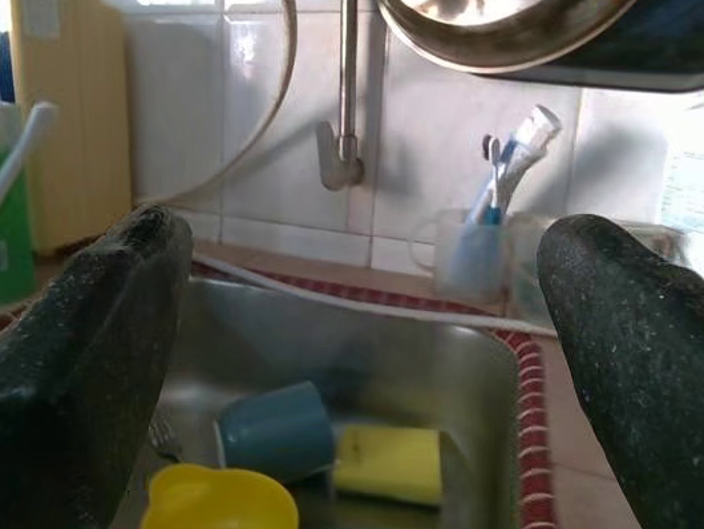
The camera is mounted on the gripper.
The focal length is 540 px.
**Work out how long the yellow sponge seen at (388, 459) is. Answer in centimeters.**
Approximately 9.2 cm.

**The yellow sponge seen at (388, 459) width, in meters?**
Approximately 0.064 m.

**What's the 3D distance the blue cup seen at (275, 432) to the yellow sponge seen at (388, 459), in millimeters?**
Approximately 105 mm.

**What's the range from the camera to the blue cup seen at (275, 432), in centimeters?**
Approximately 45.4 cm.

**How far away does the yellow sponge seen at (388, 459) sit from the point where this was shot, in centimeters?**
Approximately 47.2 cm.

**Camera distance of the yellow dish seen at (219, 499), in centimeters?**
Approximately 40.2 cm.

